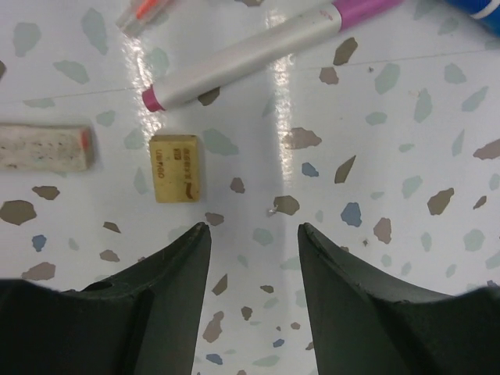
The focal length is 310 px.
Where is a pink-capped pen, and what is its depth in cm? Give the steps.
Position in the image: (322, 23)
Edges: (264, 32), (276, 59)
Span in the image = sqrt((276 - 264)**2 + (59 - 32)**2) = 30 px
Physical span ~ 1.2 cm
Distance = focal length * physical span / span in the image = 310 * 1.2 / 30 = 12.4 cm
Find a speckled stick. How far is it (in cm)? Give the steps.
Position in the image: (56, 148)
Edges: (46, 169), (47, 125)
Span in the image = sqrt((47 - 46)**2 + (169 - 125)**2) = 44 px
Physical span ~ 2.0 cm
Distance = focal length * physical span / span in the image = 310 * 2.0 / 44 = 14.1 cm
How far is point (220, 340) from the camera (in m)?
0.222
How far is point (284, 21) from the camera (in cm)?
13.4
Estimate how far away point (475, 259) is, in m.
0.215
